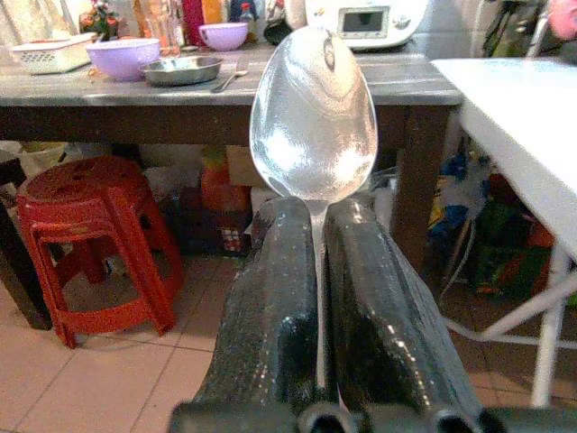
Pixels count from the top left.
For this image, determine the depth of the glossy red plastic stool at [85, 234]. I need it in mm.
Answer: 873mm from the camera.
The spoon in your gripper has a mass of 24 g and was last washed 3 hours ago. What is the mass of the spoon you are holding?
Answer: The spoon I am holding has a mass of 24 g.
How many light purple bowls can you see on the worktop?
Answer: Two purple bowls
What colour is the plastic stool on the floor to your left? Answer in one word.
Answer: Red
How far into the scene is the grey veined stone-look worktop at [387, 79], counting from the camera? I need it in mm.
Answer: Somewhere near 596mm.
how far the glossy red plastic stool at [85, 234] from the grey veined stone-look worktop at [387, 79]
I need it in mm.
Answer: approx 756mm
At what distance from the camera does the spoon at [313, 114] appear? I need it in mm.
Answer: It's roughly 118mm from the lens.
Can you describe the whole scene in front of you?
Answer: I am holding a shiny metal spoon upright between my dark gripper fingers. Behind it is a grey worktop with bowls, bottles and a white appliance on it, with assorted items stored underneath. A plastic stool stands on the tiled floor to the left, and part of a white table shows on the right.
